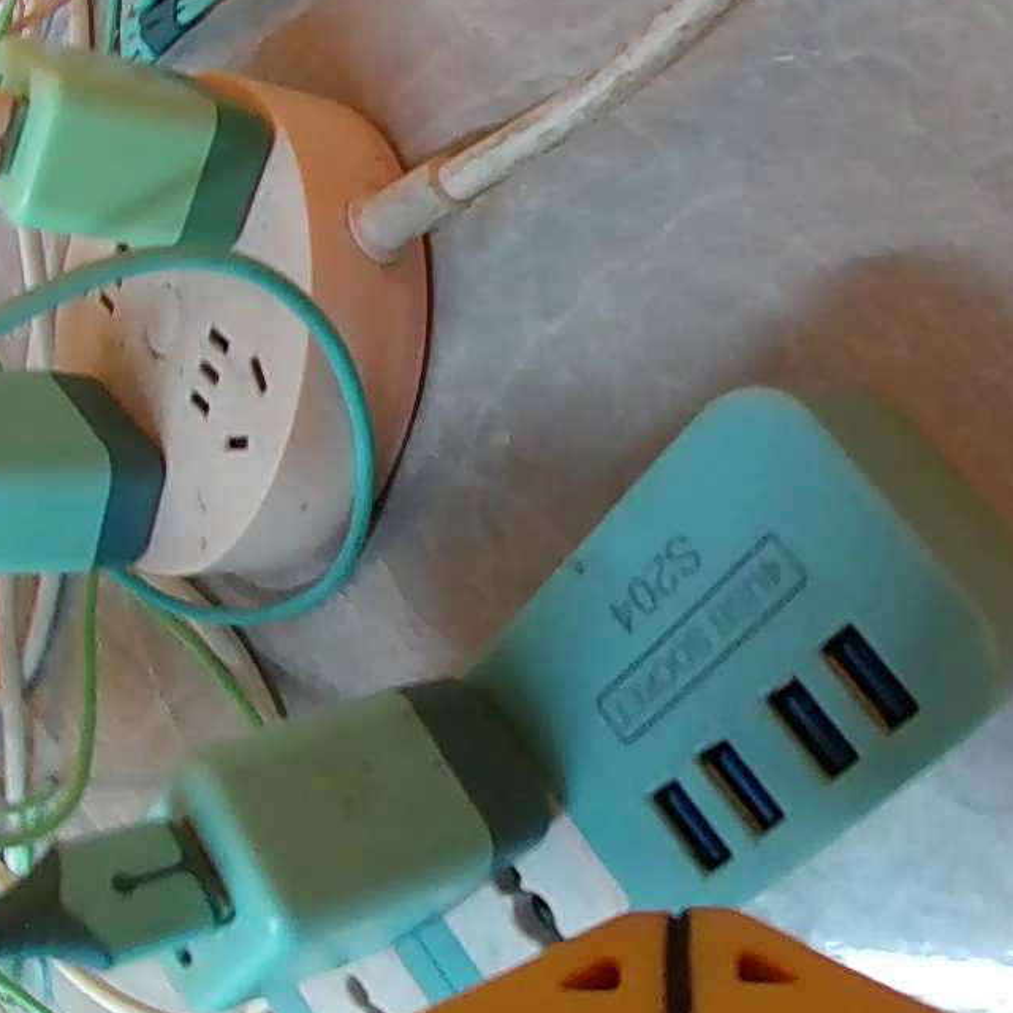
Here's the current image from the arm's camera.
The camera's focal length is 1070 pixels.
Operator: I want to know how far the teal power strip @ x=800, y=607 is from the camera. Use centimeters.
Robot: Around 11.7 cm.
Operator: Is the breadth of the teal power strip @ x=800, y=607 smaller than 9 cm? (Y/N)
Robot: Y
